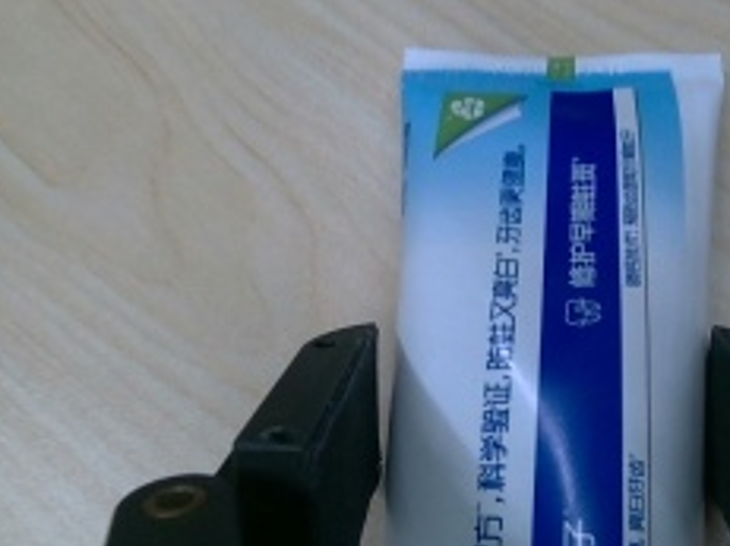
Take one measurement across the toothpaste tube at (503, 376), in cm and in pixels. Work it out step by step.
True size ≈ 3.9 cm
Edges: (398, 373), (698, 384)
Apparent size = sqrt((698 - 398)^2 + (384 - 373)^2) = 300 px
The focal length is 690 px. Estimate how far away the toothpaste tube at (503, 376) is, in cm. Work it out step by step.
Distance from the camera = focal length * true size / apparent size = 690 * 3.9 / 300 = 9.0 cm
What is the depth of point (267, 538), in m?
0.069
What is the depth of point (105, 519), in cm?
11.4
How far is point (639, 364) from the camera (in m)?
0.099
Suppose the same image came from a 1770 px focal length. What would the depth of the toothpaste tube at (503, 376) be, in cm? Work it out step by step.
Distance from the camera = focal length * true size / apparent size = 1770 * 3.9 / 300 = 23.0 cm
